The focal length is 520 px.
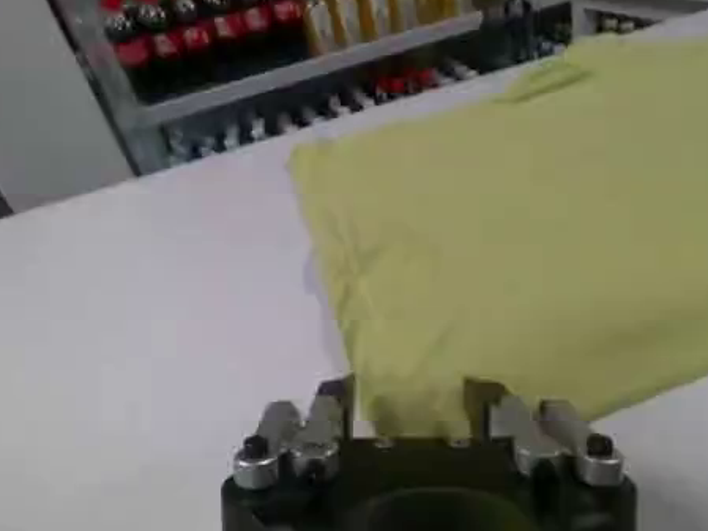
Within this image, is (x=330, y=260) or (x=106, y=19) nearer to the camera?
(x=330, y=260)

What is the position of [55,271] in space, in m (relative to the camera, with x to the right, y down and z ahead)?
(-0.265, 0.006, 0.475)

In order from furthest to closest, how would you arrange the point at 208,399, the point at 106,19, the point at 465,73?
the point at 465,73, the point at 106,19, the point at 208,399

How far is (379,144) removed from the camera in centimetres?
52.7

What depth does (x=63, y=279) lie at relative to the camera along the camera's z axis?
46.0cm

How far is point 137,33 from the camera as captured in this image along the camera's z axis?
1174 millimetres

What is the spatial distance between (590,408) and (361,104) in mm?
1251

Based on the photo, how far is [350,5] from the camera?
122.8 centimetres

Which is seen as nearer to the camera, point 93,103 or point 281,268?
point 281,268

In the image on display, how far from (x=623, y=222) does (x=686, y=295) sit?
0.078 meters

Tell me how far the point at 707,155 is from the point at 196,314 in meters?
0.382

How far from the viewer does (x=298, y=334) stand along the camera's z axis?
0.317 meters

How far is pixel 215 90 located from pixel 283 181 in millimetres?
812

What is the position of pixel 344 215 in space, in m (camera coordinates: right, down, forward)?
(-0.007, -0.041, 0.423)

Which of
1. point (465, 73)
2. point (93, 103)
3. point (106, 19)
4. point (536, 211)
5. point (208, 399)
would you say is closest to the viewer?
point (208, 399)

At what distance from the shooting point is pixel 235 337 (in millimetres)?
330

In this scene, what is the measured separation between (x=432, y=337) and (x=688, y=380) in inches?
4.77

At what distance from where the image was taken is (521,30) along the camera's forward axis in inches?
48.60

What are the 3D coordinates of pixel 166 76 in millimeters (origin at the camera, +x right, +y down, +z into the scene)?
(-439, -444, 1239)

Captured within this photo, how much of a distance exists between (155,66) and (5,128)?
836mm

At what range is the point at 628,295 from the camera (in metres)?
0.267

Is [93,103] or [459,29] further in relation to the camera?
[93,103]

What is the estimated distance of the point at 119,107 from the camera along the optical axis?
117.5 cm
